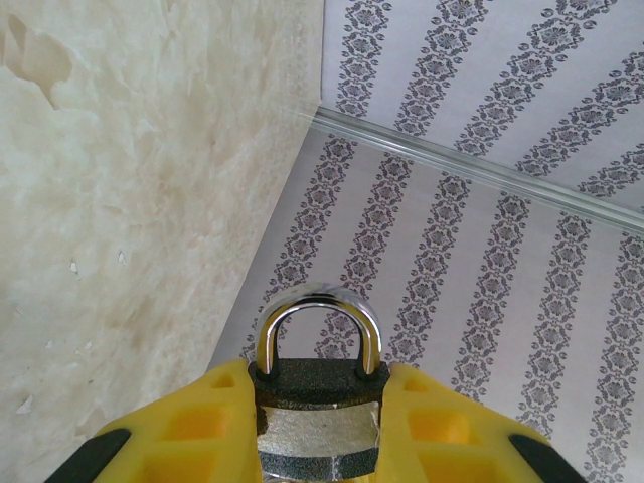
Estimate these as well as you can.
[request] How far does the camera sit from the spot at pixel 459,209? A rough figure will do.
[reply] 86 centimeters.
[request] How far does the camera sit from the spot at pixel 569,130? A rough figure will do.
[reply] 69 centimeters.
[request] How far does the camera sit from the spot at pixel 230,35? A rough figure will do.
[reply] 36 centimeters.
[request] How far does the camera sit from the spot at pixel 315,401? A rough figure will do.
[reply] 8 centimeters.
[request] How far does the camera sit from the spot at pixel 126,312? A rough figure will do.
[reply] 35 centimeters.
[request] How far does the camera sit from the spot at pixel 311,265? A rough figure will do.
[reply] 82 centimeters.
